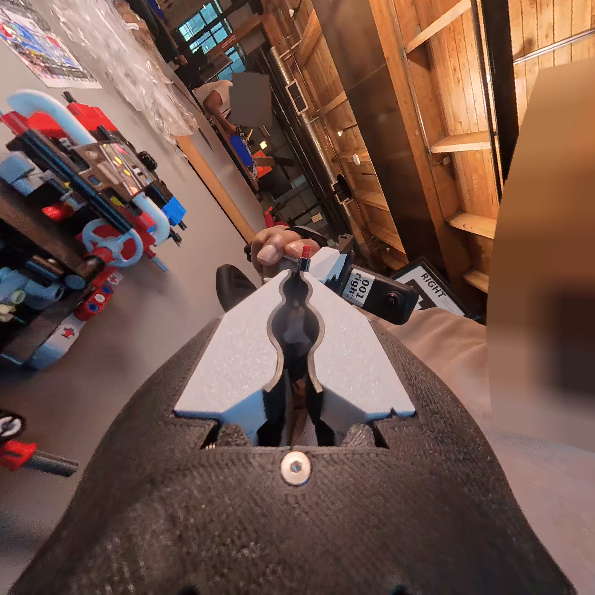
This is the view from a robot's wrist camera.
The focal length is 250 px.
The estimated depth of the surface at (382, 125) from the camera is 3.75 m.
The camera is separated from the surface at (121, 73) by 0.35 m.
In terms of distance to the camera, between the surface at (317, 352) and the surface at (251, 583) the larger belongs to the surface at (317, 352).
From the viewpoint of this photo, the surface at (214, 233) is 0.45 m away.
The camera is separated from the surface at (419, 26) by 2.98 m.
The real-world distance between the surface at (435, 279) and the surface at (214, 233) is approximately 0.67 m.
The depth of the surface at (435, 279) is 0.77 m.
